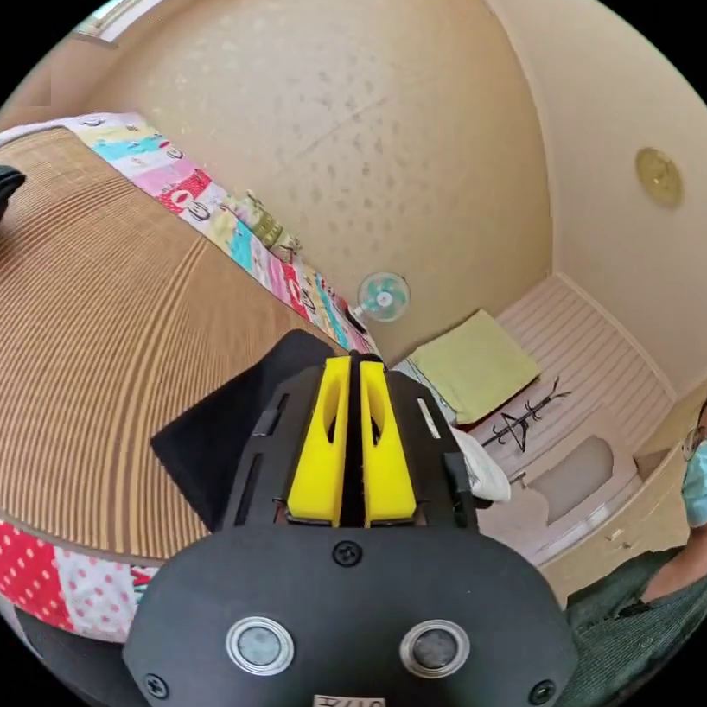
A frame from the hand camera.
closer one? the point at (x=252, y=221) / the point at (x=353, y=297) the point at (x=252, y=221)
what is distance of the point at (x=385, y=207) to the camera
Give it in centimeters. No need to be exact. 168 centimetres
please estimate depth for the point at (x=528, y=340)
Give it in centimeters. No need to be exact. 257 centimetres
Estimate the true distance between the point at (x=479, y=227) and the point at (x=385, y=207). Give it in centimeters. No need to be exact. 104 centimetres
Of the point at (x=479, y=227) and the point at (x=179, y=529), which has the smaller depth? the point at (x=179, y=529)
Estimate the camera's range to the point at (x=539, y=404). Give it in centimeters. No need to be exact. 215 centimetres
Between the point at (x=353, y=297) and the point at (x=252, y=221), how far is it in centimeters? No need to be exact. 113 centimetres
